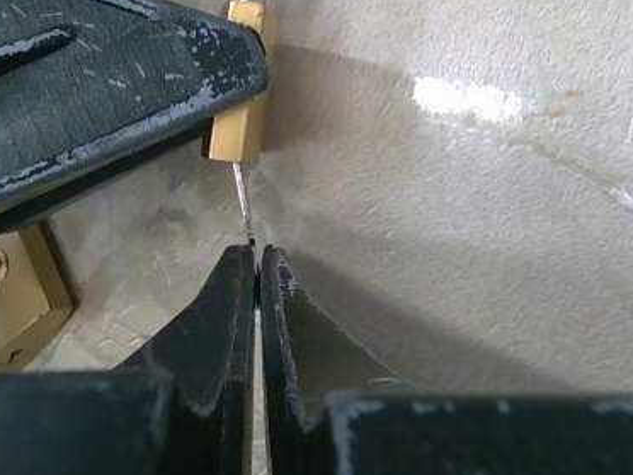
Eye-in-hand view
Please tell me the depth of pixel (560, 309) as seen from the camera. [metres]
Pixel (560, 309) sits about 0.131 m away.

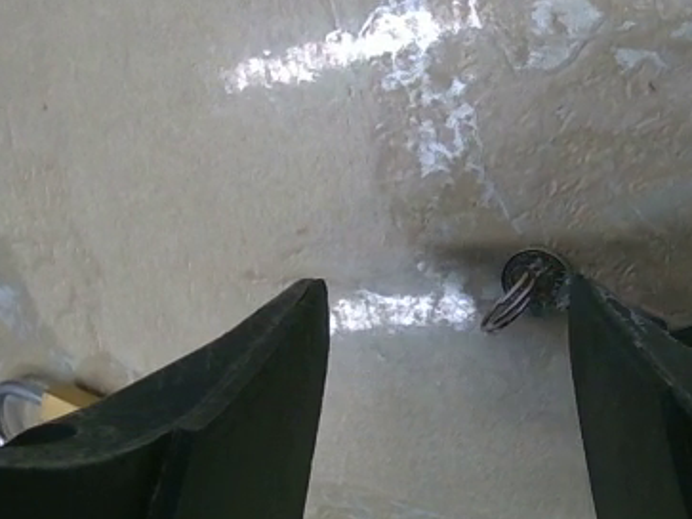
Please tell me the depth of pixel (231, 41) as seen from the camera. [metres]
Pixel (231, 41) sits about 0.175 m away.

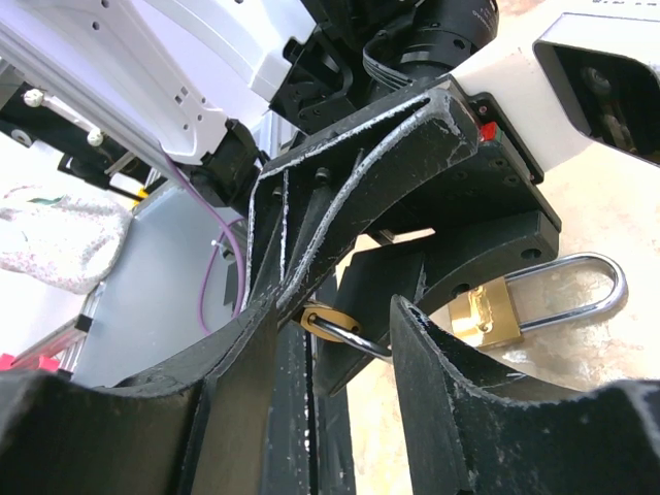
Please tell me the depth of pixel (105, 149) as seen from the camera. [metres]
Pixel (105, 149) sits about 1.474 m away.

